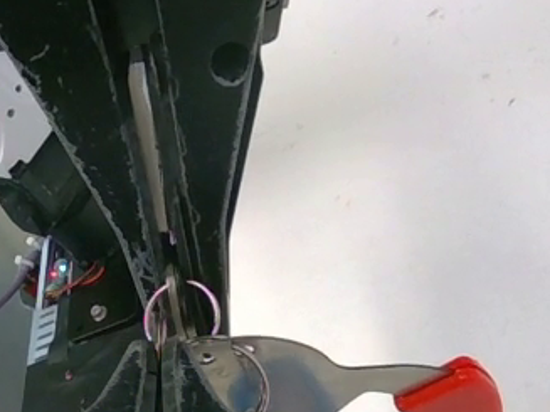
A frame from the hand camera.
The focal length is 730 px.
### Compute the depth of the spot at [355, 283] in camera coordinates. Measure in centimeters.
50 cm

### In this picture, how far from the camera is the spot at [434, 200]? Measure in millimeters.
512 mm

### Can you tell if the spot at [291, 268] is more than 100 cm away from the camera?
No

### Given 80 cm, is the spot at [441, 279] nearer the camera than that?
Yes

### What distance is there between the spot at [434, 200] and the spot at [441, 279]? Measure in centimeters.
6 cm

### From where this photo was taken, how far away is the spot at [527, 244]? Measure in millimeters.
462 mm

